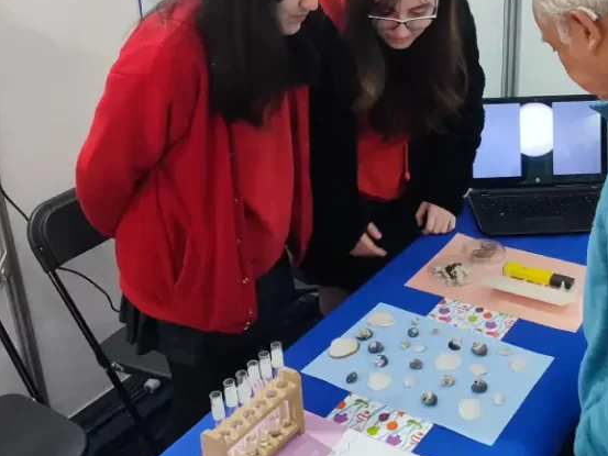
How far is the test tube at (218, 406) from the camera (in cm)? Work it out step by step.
Opposite edges: (215, 391), (219, 425)
Actual size across the line of sight ~ 4.7 cm
Apparent size = sqrt((219 - 215)**2 + (425 - 391)**2) = 34 px
Focal length ~ 750 px
Depth = focal length * actual size / apparent size = 750 * 4.7 / 34 = 103.7 cm
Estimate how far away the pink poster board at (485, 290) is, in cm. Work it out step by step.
Opposite edges: (412, 277), (582, 320)
Actual size across the line of sight ~ 36.0 cm
Apparent size = sqrt((582 - 412)**2 + (320 - 277)**2) = 175 px
Depth = focal length * actual size / apparent size = 750 * 36.0 / 175 = 154.3 cm
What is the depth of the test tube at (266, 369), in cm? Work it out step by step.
Opposite edges: (263, 351), (267, 382)
Actual size across the line of sight ~ 4.6 cm
Apparent size = sqrt((267 - 263)**2 + (382 - 351)**2) = 31 px
Depth = focal length * actual size / apparent size = 750 * 4.6 / 31 = 111.3 cm
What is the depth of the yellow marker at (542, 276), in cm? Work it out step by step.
Opposite edges: (502, 268), (574, 284)
Actual size across the line of sight ~ 15.1 cm
Apparent size = sqrt((574 - 502)**2 + (284 - 268)**2) = 74 px
Depth = focal length * actual size / apparent size = 750 * 15.1 / 74 = 153.0 cm
